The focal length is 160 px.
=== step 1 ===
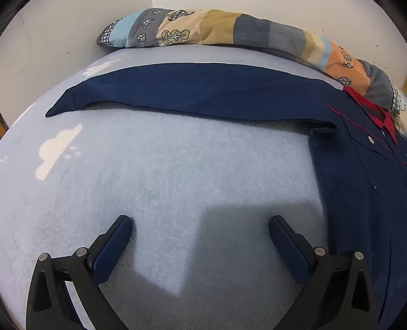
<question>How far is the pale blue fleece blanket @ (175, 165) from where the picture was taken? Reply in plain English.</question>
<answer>The pale blue fleece blanket @ (175, 165) sits about 128 mm away.</answer>
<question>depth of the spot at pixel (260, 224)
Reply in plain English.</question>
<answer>98 mm from the camera.</answer>
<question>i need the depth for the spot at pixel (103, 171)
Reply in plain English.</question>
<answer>Estimated at 125 mm.</answer>
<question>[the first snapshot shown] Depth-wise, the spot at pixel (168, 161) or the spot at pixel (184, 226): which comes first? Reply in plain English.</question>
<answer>It looks like the spot at pixel (184, 226) is nearer.</answer>
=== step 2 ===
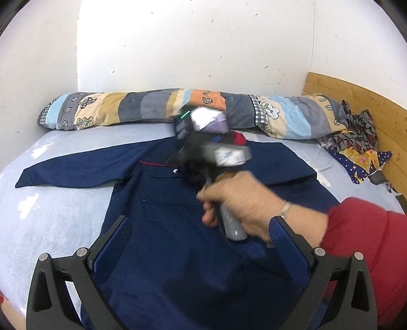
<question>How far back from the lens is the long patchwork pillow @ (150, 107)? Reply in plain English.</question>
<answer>That's 623 mm.</answer>
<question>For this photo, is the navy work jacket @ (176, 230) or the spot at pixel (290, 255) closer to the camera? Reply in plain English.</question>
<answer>The closer one is the spot at pixel (290, 255).</answer>
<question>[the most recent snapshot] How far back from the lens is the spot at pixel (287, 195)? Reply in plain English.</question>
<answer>It's 336 mm away.</answer>
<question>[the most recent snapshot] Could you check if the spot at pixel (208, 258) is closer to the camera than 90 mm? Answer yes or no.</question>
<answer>no</answer>
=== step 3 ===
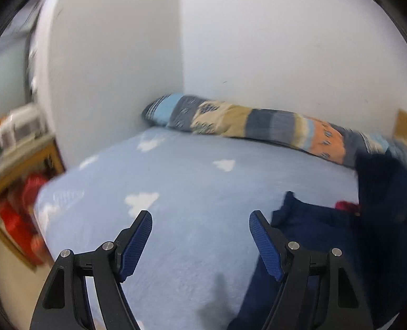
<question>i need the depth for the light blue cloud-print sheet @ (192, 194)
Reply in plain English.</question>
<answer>Depth: 407 mm.</answer>
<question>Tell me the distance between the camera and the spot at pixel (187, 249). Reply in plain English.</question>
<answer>264 mm, roughly.</answer>
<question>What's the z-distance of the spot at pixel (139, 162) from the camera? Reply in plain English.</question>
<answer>Maybe 564 mm.</answer>
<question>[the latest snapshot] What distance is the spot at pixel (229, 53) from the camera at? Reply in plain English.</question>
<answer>Approximately 983 mm.</answer>
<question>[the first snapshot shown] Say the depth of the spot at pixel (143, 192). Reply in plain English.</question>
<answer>The depth is 113 mm.</answer>
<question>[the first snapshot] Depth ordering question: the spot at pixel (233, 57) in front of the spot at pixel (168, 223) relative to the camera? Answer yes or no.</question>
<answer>no</answer>
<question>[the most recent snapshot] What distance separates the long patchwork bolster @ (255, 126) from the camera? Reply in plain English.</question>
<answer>That's 677 mm.</answer>
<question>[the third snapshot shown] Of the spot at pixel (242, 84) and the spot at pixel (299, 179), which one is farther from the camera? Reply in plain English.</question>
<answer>The spot at pixel (242, 84), by depth.</answer>
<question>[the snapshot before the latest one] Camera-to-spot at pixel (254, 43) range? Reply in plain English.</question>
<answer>Looks like 881 mm.</answer>
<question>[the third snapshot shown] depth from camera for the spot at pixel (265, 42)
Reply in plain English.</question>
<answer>826 mm, roughly.</answer>
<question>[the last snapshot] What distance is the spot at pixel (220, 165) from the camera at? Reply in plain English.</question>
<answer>Looks like 531 mm.</answer>
